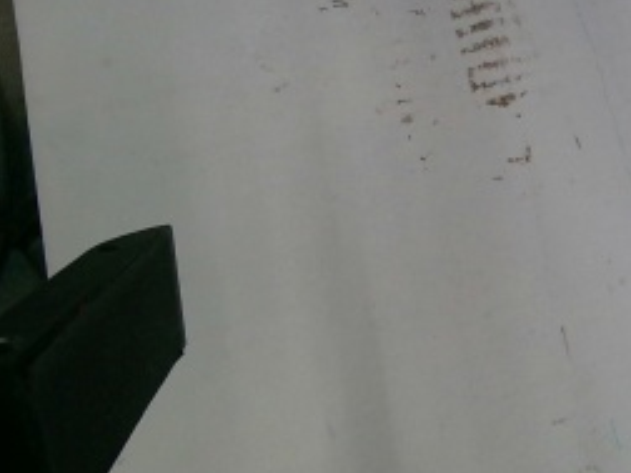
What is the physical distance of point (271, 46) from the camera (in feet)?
0.937

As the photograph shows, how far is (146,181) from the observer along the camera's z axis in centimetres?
27.5

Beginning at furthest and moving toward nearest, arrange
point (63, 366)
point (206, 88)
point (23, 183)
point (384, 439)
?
point (23, 183) > point (206, 88) > point (384, 439) > point (63, 366)

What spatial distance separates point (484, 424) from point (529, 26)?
0.216m

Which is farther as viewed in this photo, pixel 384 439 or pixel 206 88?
pixel 206 88

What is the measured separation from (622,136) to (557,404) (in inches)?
5.89

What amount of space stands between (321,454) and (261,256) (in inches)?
3.80

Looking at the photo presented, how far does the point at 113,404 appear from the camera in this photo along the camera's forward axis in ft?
0.260

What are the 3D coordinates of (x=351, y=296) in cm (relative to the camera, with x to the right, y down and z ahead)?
(1.9, 2.9, 26.8)

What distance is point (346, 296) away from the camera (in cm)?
26.8

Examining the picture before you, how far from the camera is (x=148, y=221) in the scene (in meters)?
0.272

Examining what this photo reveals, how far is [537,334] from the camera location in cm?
26.6

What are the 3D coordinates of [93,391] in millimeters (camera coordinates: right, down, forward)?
(-28, 20, 74)

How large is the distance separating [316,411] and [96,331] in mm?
201

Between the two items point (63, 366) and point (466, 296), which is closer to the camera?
point (63, 366)

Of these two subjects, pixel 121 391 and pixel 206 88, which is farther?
pixel 206 88

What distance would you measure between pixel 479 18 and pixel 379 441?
0.751ft

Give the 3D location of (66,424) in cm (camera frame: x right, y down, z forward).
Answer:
(-2.9, 2.2, 6.9)

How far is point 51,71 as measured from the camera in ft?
0.925

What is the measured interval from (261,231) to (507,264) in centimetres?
12.5

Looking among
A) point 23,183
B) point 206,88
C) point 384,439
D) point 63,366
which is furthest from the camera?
point 23,183

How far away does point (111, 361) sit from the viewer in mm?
78

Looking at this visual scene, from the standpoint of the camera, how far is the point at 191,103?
0.281 metres
